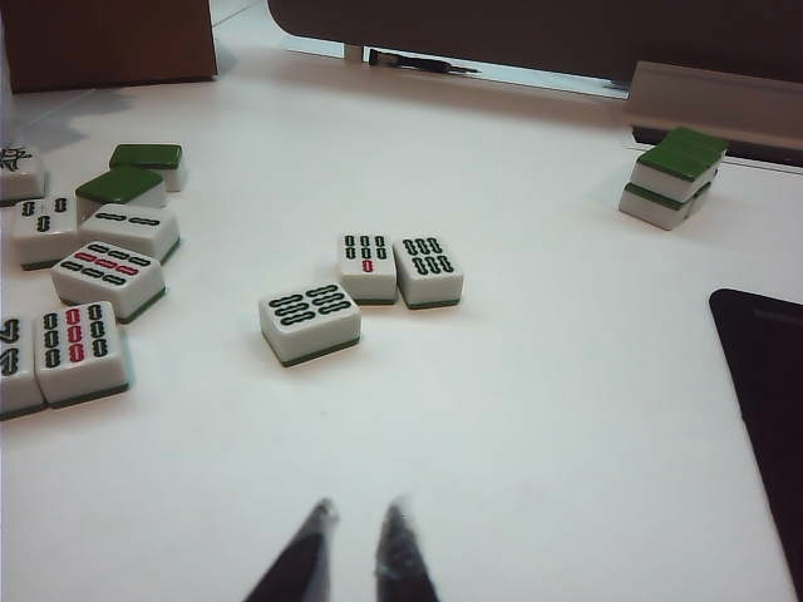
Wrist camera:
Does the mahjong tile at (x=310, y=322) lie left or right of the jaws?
left
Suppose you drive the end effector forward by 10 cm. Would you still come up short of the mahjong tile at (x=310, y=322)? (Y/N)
Y
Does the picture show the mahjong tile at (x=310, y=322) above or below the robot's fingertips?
above
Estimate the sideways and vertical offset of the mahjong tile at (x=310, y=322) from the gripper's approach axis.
4.4 cm left, 7.0 cm down
